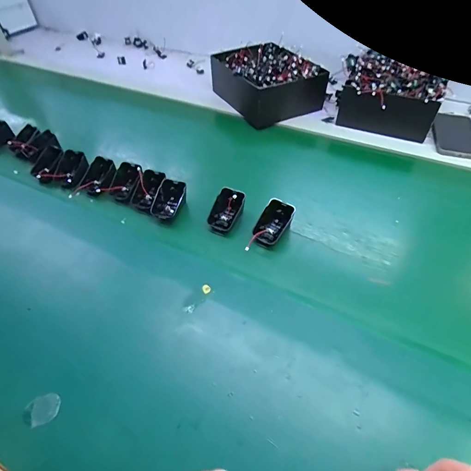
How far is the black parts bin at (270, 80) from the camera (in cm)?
73.5
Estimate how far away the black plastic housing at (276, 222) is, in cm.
47.7
